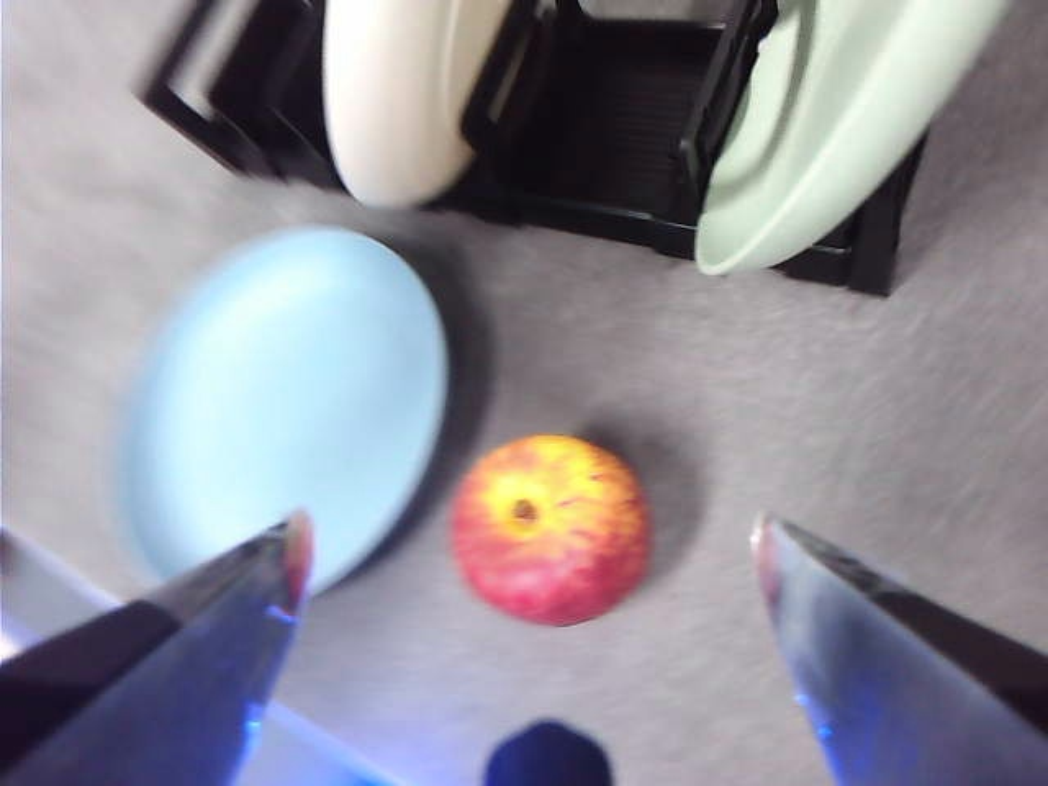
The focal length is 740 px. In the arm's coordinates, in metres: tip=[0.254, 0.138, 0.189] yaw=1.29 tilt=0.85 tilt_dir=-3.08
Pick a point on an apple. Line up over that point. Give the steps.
Apple: pixel (547, 511)
Where the gripper would land: (694, 633)
Error right in the image ≈ -0.037 m
Error up in the image ≈ 0.035 m
Image right, in the arm's axes = (cos(yaw), sin(yaw)) = (cos(1.29), sin(1.29)) = (0.277, 0.961)
Image up, in the arm's axes = (-sin(yaw), cos(yaw)) = (-0.961, 0.277)
Move = error right × image right + error up × image up = -0.037 × (0.277, 0.961) + 0.035 × (-0.961, 0.277) = (-0.044, -0.026) m
Goal = tip + move = (0.254, 0.138) + (-0.044, -0.026) = (0.210, 0.112) m
Length of the move = √((-0.044)² + (-0.026)²) = 0.051 m
Lined up already (within 0.02 m)? 0.051 ≥ 0.02, so no
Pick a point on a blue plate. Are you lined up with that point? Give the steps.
Blue plate: pixel (292, 388)
Where the gripper would land: (694, 633)
Error right in the image ≈ -0.204 m
Error up in the image ≈ 0.130 m
Image right, in the arm's axes = (cos(yaw), sin(yaw)) = (cos(1.29), sin(1.29)) = (0.277, 0.961)
Image up, in the arm's axes = (-sin(yaw), cos(yaw)) = (-0.961, 0.277)
Move = error right × image right + error up × image up = -0.204 × (0.277, 0.961) + 0.130 × (-0.961, 0.277) = (-0.181, -0.160) m
Goal = tip + move = (0.254, 0.138) + (-0.181, -0.160) = (0.073, -0.022) m
Length of the move = √((-0.181)² + (-0.160)²) = 0.242 m
Lined up (within 0.02 m)? 0.242 ≥ 0.02, so no
